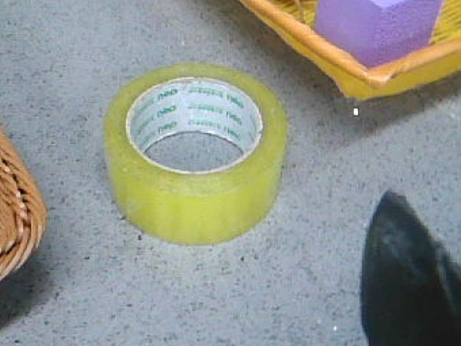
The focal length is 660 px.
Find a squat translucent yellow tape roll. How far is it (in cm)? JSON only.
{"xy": [179, 205], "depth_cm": 36.6}
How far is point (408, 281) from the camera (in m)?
0.090
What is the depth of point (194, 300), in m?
0.367
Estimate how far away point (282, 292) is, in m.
0.369
